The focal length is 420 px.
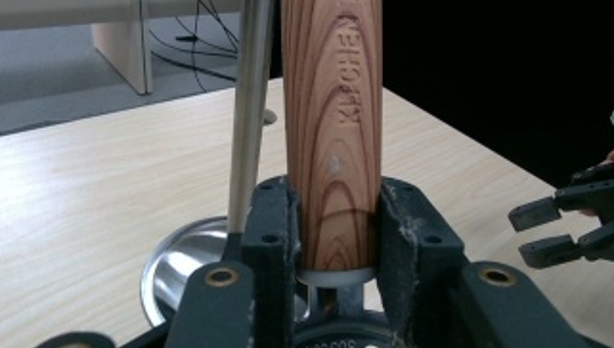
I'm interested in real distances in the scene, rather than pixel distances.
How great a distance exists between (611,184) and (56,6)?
70.25 inches

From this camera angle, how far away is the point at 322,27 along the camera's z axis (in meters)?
0.095

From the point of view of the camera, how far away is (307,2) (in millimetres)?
95

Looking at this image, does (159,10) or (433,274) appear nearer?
(433,274)

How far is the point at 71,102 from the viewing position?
1.860 metres

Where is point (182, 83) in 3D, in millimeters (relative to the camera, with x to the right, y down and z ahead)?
(-632, -461, 2105)

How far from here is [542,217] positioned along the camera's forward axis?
38.0 centimetres

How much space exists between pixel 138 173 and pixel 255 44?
10.78 inches

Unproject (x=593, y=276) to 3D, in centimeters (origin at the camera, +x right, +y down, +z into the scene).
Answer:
(30.2, 10.8, 43.7)

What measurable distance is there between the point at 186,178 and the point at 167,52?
2096mm

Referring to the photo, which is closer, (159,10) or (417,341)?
(417,341)

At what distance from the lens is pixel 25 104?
1.783 m

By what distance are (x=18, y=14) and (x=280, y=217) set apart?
1.814 metres

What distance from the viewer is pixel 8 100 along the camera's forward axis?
178.6 cm

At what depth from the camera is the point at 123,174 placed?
0.431 m

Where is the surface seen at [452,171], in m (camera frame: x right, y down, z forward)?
(0.190, -0.004, 0.547)

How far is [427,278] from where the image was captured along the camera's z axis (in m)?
0.078

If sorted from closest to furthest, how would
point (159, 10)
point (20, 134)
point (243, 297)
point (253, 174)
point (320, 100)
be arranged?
point (243, 297) → point (320, 100) → point (253, 174) → point (20, 134) → point (159, 10)

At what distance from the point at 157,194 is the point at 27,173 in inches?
5.20

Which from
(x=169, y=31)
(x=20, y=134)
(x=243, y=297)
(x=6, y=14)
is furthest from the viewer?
(x=169, y=31)

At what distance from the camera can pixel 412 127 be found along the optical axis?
621mm

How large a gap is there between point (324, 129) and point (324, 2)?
0.028 meters

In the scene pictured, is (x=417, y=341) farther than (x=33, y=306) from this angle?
No
